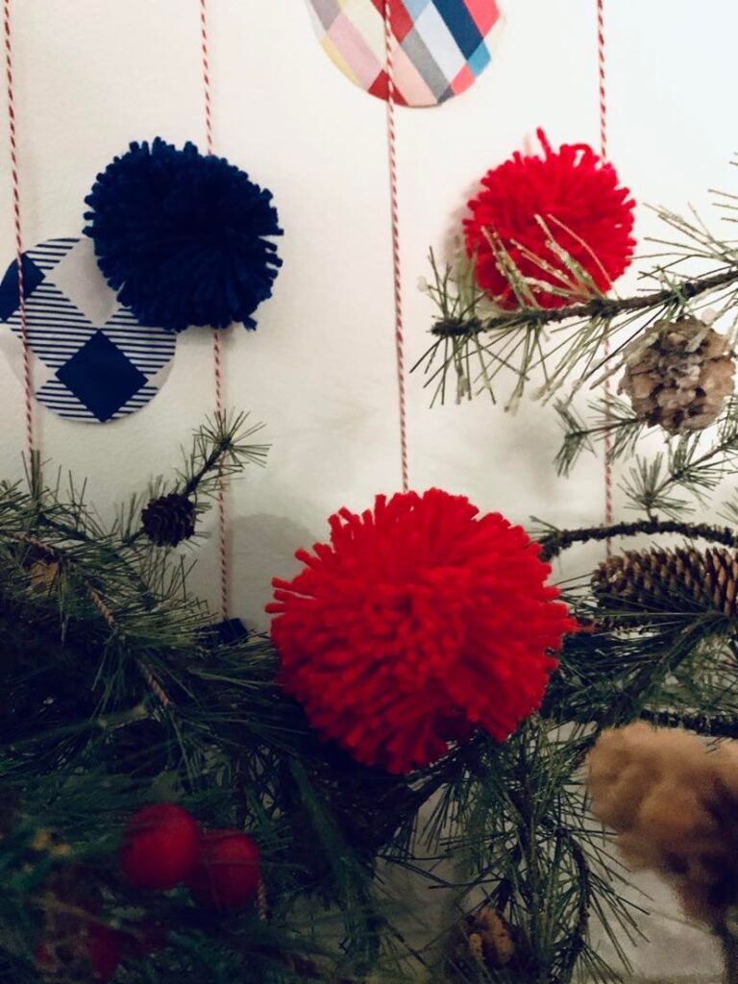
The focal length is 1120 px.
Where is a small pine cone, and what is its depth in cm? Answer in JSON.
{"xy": [480, 944], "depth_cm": 31.2}
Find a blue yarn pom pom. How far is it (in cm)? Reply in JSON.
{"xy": [183, 237], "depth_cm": 40.7}
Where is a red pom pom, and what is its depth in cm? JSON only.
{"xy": [418, 627], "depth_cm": 31.5}
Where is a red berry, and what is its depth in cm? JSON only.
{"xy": [159, 847], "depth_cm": 24.6}
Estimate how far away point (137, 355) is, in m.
0.431
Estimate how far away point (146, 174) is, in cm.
40.3
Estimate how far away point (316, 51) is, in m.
0.435
